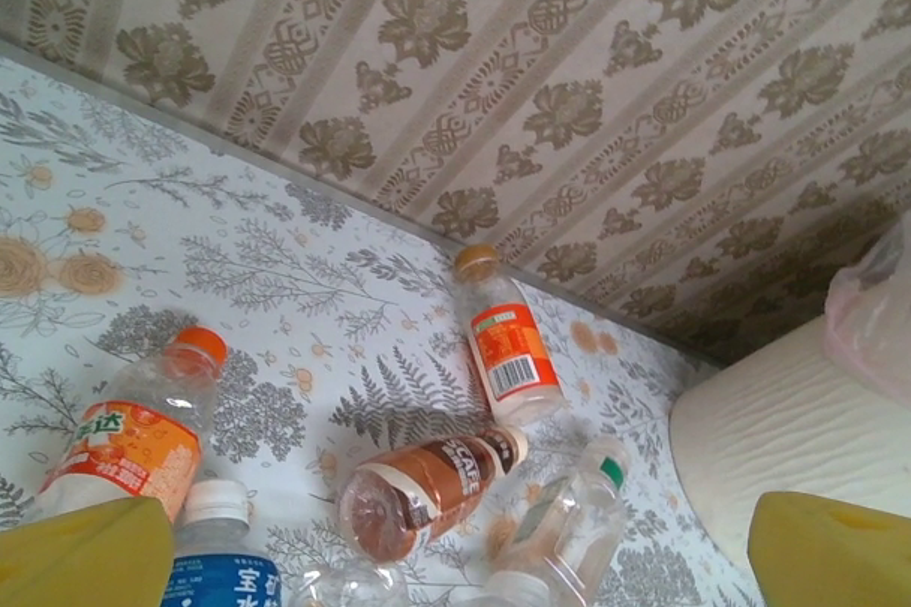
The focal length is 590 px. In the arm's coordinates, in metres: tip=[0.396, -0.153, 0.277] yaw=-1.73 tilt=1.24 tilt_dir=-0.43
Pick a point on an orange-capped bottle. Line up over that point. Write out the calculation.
Orange-capped bottle: pixel (122, 450)
Where the gripper would land: below the picture
Gap right in the picture ≈ -0.033 m
Gap up in the picture ≈ 0.082 m
Picture right, in the arm's axes = (cos(yaw), sin(yaw)) = (cos(-1.73), sin(-1.73)) = (-0.159, -0.987)
Picture up, in the arm's axes = (-sin(yaw), cos(yaw)) = (0.987, -0.159)
Move = gap right × picture right + gap up × picture up = -0.033 × (-0.159, -0.987) + 0.082 × (0.987, -0.159) = (0.086, 0.020) m
Goal = tip + move = (0.396, -0.153) + (0.086, 0.020) = (0.482, -0.133) m
Length of the move = √(0.086² + 0.020²) = 0.088 m
Lined up already (within 0.02 m)? 0.088 ≥ 0.02, so no
